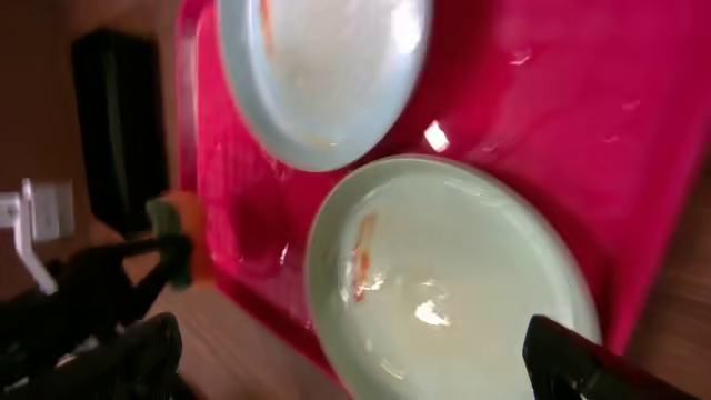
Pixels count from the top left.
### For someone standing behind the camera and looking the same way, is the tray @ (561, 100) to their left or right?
right

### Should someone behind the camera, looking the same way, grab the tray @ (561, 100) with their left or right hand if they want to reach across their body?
left

